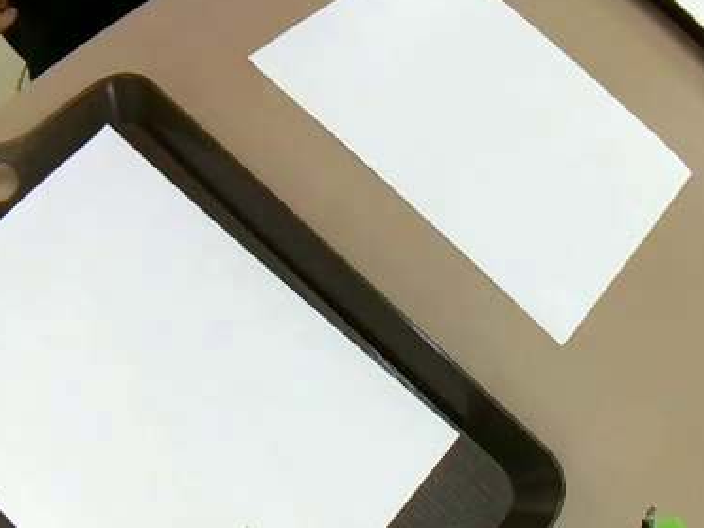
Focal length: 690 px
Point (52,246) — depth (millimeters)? Approx. 378 millimeters.
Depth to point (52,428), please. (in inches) Approx. 13.4 inches.
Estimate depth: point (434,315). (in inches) Approx. 16.7 inches.
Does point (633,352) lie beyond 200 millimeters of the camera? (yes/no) Yes.
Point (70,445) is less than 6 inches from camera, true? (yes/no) No.
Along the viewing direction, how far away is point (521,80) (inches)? Approx. 20.4 inches.
